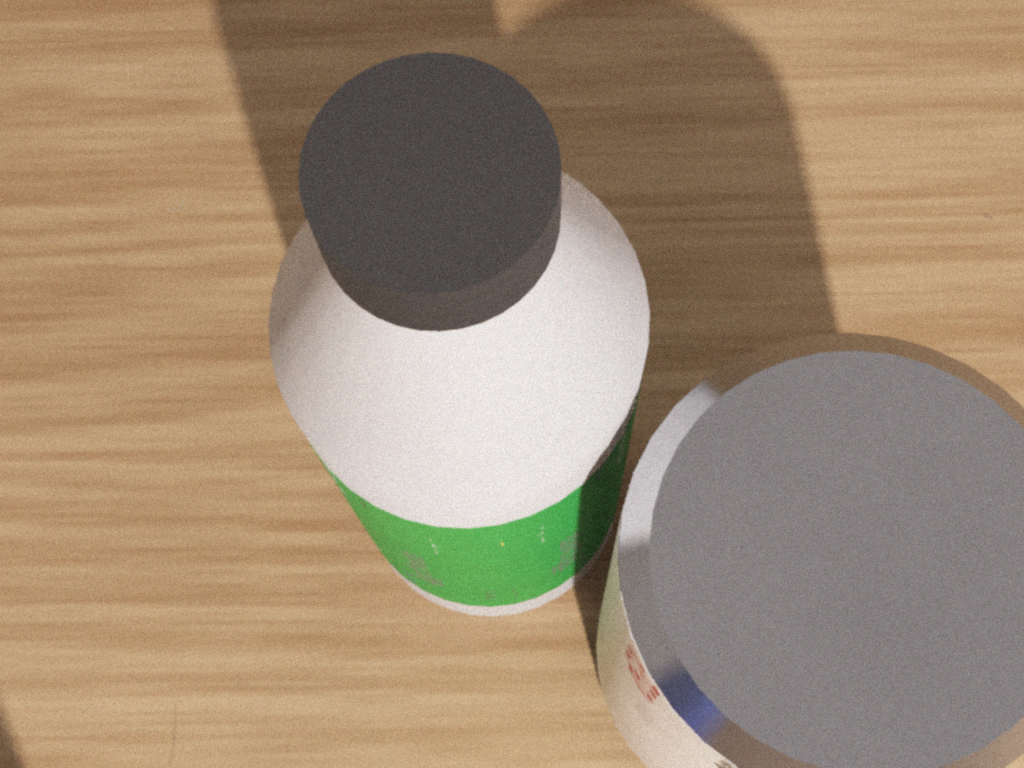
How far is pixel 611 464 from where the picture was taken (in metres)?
0.235

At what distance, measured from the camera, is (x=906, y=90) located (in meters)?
0.352

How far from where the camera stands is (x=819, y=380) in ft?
0.672

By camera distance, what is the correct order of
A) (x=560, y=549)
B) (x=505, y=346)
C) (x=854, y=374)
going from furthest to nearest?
1. (x=560, y=549)
2. (x=854, y=374)
3. (x=505, y=346)

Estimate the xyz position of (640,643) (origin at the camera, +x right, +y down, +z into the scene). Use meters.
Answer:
(0.017, 0.035, 0.199)

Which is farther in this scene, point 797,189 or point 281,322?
point 797,189

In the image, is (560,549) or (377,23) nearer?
(560,549)

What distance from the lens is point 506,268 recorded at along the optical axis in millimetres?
162

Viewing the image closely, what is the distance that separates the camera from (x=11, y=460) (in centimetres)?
33.2

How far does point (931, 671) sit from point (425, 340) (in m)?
0.080

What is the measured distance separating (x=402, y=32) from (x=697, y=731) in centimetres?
21.8

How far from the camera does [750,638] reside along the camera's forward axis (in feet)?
0.639

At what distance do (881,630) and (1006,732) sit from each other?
0.066 ft

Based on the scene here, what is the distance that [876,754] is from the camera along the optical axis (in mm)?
190

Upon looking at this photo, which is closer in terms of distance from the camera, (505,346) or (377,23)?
(505,346)

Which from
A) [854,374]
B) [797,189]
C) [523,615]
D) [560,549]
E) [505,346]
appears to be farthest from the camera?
[797,189]

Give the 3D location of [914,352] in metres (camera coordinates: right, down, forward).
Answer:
(0.057, -0.004, 0.208)

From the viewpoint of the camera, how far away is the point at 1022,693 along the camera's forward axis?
7.55 inches

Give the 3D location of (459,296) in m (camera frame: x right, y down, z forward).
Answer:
(-0.006, -0.010, 0.164)

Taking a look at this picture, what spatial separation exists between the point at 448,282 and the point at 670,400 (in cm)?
17.5

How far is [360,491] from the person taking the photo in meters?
0.219

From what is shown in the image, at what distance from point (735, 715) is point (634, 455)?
0.139 m

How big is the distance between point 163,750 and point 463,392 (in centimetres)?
16.1
